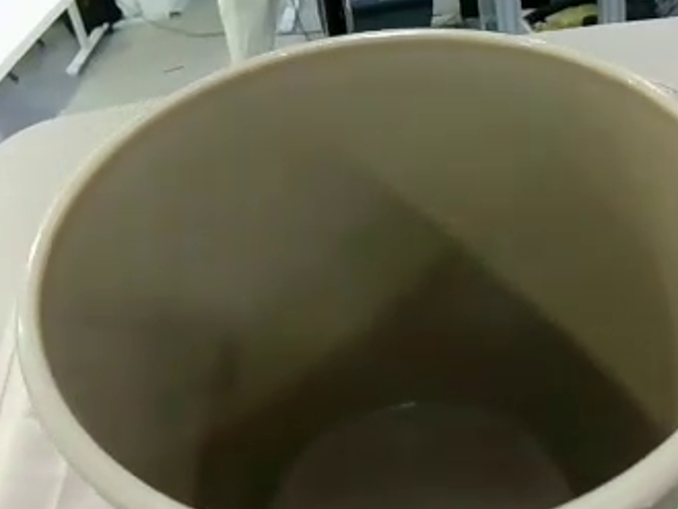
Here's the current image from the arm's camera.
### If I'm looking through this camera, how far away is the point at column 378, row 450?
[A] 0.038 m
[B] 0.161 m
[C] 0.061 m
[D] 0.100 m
[B]

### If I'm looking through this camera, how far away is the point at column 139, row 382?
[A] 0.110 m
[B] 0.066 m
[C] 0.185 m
[A]

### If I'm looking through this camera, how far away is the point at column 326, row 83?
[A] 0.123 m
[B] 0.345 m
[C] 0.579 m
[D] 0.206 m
[A]

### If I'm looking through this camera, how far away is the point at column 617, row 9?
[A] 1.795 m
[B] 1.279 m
[A]

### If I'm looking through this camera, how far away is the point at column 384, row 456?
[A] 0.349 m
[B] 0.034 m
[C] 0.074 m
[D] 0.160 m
[D]

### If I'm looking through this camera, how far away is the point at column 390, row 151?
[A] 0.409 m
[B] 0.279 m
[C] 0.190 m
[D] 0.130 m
[D]

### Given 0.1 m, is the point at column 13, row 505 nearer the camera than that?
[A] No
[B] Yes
[A]

